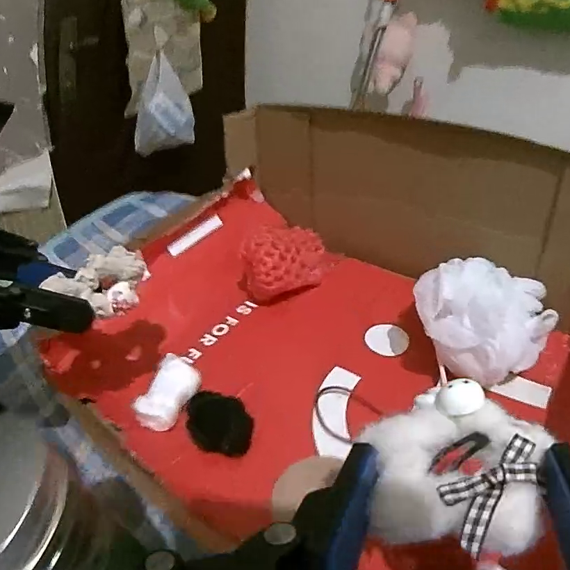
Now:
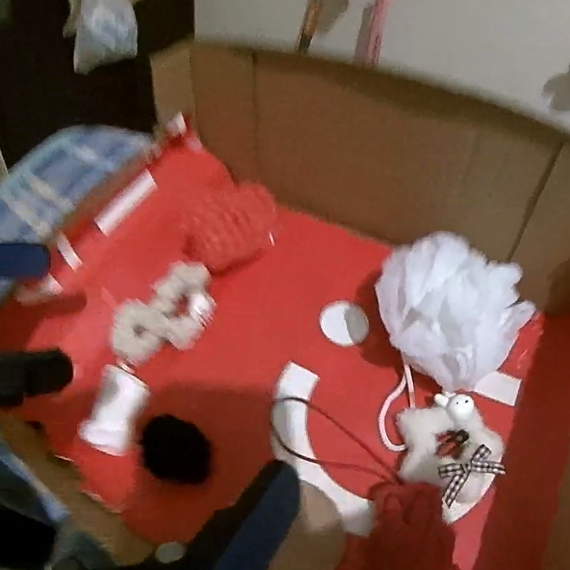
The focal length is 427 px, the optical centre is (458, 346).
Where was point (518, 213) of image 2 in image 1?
[537, 235]
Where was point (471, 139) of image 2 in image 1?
[491, 173]
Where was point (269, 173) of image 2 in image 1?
[322, 222]
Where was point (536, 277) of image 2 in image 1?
[559, 298]
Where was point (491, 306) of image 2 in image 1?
[517, 304]
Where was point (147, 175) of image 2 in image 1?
[214, 213]
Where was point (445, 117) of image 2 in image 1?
[468, 156]
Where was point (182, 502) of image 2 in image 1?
[217, 474]
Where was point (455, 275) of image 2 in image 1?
[483, 277]
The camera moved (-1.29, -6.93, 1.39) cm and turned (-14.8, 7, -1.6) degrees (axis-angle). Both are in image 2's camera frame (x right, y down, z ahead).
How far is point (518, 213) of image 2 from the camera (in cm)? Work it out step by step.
In image 1: (537, 235)
Lens distortion: too large to triangulate
Estimated depth ~ 26.2 cm
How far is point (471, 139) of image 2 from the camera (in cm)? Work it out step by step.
In image 1: (491, 173)
Lens distortion: too large to triangulate
Estimated depth ~ 23.1 cm
